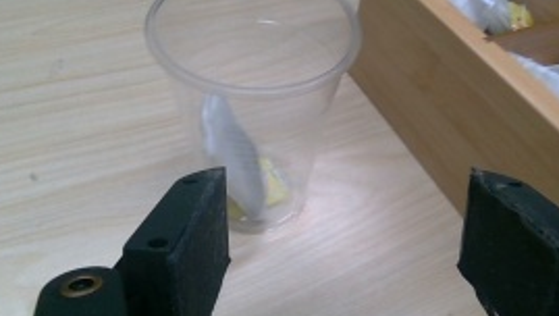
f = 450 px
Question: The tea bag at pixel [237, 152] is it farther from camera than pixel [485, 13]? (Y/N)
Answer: N

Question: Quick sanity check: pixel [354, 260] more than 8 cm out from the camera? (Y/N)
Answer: Y

